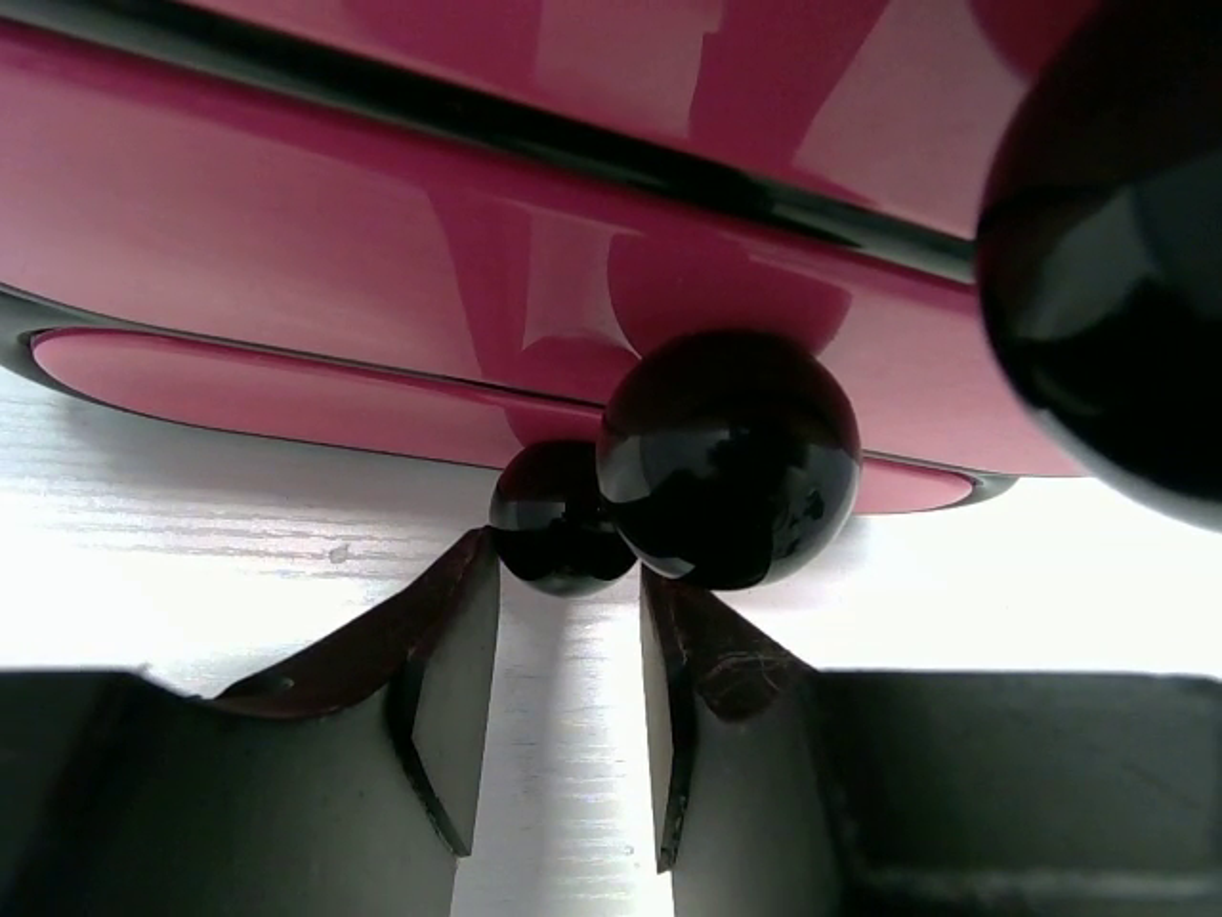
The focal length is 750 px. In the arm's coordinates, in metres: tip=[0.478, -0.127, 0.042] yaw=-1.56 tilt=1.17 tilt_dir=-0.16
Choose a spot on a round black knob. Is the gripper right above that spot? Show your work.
Round black knob: at (728, 444)
Spot straight below the gripper: (569, 550)
Offset right in the image ≈ -0.010 m, after correcting for the viewing angle (in raw pixels, the point is right of the landing spot)
Offset up in the image ≈ 0.001 m
Image right, in the arm's axes = (cos(yaw), sin(yaw)) = (cos(-1.56), sin(-1.56)) = (0.011, -1.000)
Image up, in the arm's axes = (-sin(yaw), cos(yaw)) = (1.000, 0.011)
Move = offset right × image right + offset up × image up = -0.010 × (0.011, -1.000) + 0.001 × (1.000, 0.011) = (0.001, 0.010) m
Target = tip + move = (0.478, -0.127) + (0.001, 0.010) = (0.479, -0.117) m
Length of the move = √(0.001² + 0.010²) = 0.010 m
Lined up (within 0.02 m)? 0.010 < 0.02, so yes
